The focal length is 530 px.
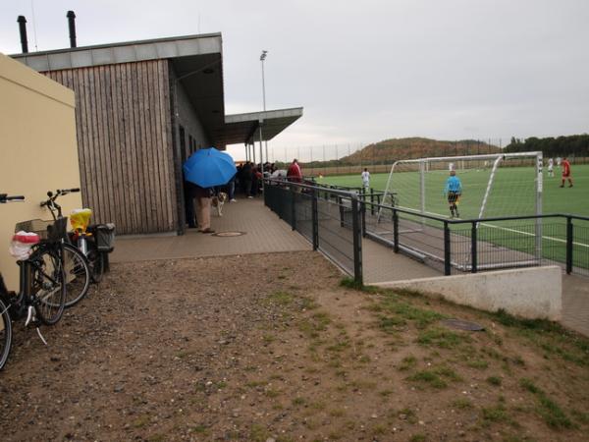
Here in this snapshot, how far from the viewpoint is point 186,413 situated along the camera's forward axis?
3654 millimetres

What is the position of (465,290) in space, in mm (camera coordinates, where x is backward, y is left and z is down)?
(-6953, -2227, 900)

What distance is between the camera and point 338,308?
568 cm

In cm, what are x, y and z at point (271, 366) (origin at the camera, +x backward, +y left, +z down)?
(-436, 19, 119)

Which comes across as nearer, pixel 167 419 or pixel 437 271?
pixel 167 419

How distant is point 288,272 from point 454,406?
3.90 meters

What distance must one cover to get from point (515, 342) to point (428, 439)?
254 centimetres

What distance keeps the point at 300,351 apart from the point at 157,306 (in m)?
2.08

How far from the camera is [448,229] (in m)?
7.89

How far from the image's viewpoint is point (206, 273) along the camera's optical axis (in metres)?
7.52

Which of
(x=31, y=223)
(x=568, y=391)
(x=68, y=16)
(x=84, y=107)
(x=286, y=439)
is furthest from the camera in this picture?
(x=68, y=16)

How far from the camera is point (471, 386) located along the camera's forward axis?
408cm

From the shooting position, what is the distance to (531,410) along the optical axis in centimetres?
388

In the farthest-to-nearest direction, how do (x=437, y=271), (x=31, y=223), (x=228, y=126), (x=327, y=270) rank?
1. (x=228, y=126)
2. (x=437, y=271)
3. (x=327, y=270)
4. (x=31, y=223)

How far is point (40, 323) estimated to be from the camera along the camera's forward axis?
4945 millimetres

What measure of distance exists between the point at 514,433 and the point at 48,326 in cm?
422

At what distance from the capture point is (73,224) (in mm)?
6750

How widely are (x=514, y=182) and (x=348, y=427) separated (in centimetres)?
3023

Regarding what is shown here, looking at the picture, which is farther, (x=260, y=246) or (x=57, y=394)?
(x=260, y=246)

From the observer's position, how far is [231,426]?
3.51 metres

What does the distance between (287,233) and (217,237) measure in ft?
4.83

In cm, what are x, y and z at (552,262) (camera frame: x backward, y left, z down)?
(-981, -473, 77)

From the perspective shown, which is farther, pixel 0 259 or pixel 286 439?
pixel 0 259
